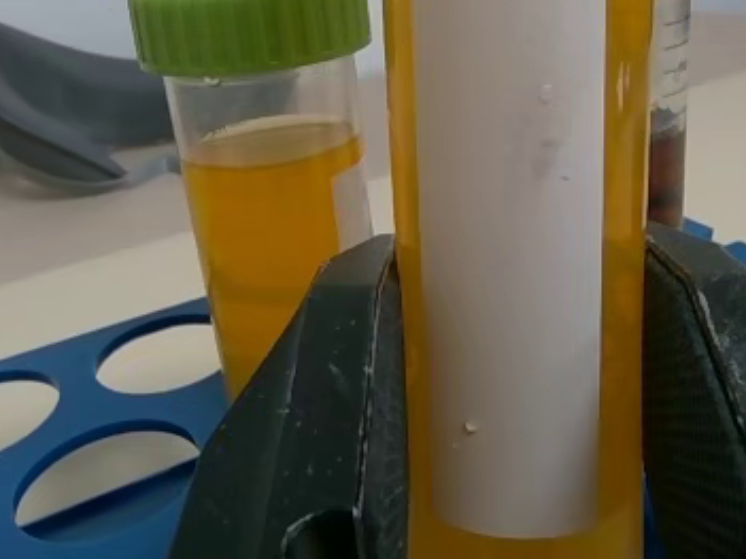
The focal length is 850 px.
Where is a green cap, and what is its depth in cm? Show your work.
Position in the image: (234, 20)
Endpoints: (135, 33), (366, 0)
Size in the image = √((366 - 135)² + (33 - 0)²) = 233 px
True size ≈ 3.5 cm
Depth = focal length × true size / size in the image = 850 × 3.5 / 233 = 12.8 cm
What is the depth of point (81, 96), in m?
0.45
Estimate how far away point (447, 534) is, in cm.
8.4
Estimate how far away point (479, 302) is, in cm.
7.7
